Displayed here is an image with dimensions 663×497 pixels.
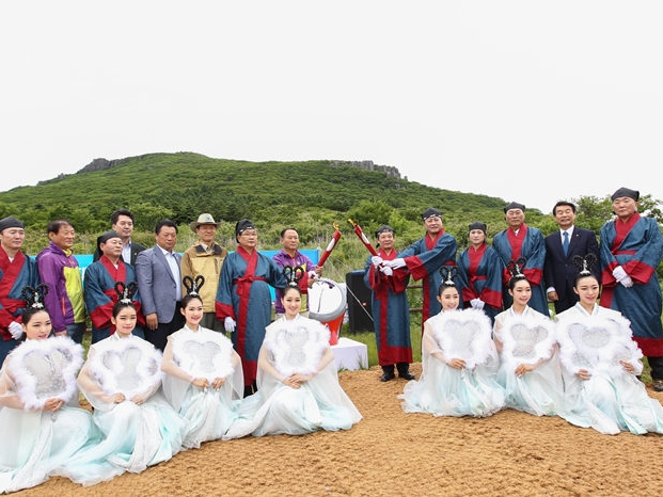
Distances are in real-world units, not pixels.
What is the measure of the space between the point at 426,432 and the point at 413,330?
407cm

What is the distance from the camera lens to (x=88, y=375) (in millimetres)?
3489

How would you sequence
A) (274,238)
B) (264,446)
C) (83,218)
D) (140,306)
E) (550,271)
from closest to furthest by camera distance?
(264,446), (140,306), (550,271), (274,238), (83,218)

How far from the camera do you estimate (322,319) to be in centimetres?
617

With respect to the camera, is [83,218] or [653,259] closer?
[653,259]

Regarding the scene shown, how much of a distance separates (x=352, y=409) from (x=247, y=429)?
0.89 m

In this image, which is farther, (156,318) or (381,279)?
(381,279)

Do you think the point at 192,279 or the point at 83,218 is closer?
the point at 192,279

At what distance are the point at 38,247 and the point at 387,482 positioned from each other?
13.8 meters

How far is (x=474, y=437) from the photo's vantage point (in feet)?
11.9

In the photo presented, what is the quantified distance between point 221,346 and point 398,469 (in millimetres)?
1656

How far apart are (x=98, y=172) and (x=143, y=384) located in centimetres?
5995

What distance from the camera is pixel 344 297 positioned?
6.67m

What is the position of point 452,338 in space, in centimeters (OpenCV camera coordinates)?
(104, 78, 441)

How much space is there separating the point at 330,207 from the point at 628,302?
1135 inches

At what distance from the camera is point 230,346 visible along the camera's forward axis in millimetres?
4003

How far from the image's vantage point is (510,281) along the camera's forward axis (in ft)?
14.6

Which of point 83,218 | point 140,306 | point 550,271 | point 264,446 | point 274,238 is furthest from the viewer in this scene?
point 83,218

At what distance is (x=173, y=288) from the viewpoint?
4576 mm

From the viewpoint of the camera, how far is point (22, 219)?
2404 centimetres

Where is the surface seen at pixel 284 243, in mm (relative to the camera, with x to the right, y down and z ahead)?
(-484, -49, 5194)

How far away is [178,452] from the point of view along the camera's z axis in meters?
3.44

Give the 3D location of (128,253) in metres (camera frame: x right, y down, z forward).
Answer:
(-1.96, 0.05, 4.83)
